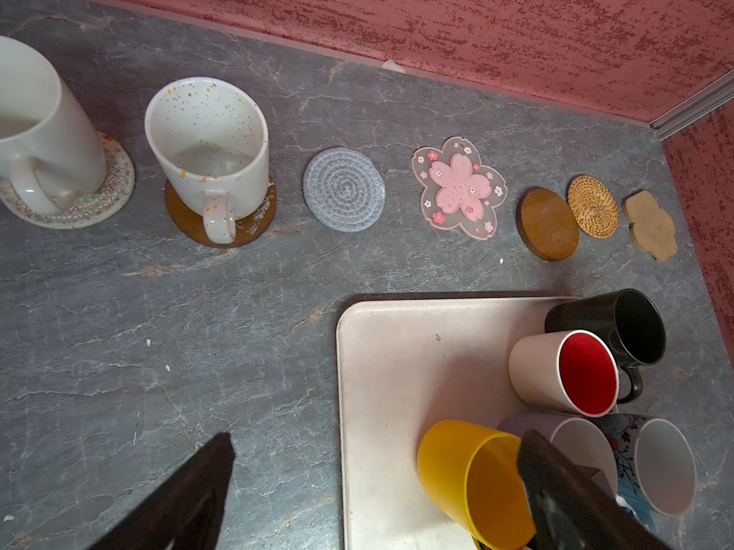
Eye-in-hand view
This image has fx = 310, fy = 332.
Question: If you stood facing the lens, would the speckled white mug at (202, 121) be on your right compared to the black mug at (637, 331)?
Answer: yes

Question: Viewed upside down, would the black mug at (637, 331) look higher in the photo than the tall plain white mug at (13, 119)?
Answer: yes

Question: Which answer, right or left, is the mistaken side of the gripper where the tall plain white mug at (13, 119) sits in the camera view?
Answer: right

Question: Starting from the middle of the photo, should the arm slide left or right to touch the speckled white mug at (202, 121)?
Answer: left

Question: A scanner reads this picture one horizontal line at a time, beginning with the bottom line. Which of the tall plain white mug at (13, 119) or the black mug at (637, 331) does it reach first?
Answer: the black mug

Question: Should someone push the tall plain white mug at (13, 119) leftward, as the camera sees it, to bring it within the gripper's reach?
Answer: no

